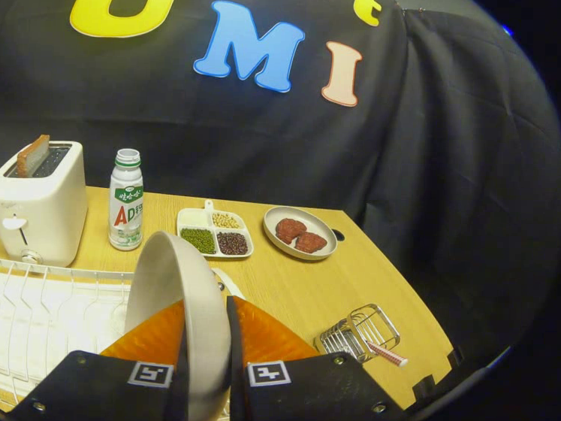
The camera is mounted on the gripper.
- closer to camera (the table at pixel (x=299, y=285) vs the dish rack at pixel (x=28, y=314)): the dish rack
